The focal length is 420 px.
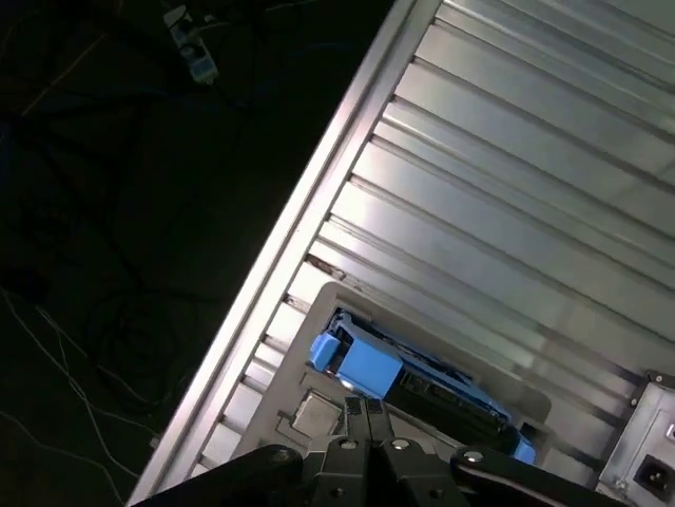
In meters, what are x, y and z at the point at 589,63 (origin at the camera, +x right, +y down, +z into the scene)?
(0.222, -0.172, 0.363)

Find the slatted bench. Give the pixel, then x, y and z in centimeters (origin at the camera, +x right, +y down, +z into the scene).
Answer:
(506,158), at (14.8, -8.7, 36.3)

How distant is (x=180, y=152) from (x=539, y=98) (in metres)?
1.08

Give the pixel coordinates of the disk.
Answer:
(432, 394)

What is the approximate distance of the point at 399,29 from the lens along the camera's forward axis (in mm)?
370

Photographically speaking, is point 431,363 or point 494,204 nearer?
point 431,363

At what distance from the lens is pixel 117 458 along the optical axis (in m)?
1.21

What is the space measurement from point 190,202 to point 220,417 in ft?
3.15

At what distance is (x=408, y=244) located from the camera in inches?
14.29

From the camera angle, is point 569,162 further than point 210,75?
No

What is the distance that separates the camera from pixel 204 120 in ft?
4.00

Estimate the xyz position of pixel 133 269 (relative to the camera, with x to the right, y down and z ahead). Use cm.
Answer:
(-59.7, 3.2, 121.3)

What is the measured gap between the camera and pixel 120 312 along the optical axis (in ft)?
3.98

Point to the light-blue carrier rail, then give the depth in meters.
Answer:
[358, 364], 0.202 meters

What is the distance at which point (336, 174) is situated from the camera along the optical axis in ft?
1.20

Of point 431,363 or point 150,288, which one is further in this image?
point 150,288

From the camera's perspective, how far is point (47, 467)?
122.1 centimetres

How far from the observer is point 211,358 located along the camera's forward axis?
1.192ft

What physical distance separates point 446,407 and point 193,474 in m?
0.27

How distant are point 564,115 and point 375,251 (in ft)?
0.67

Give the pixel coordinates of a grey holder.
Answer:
(464, 364)
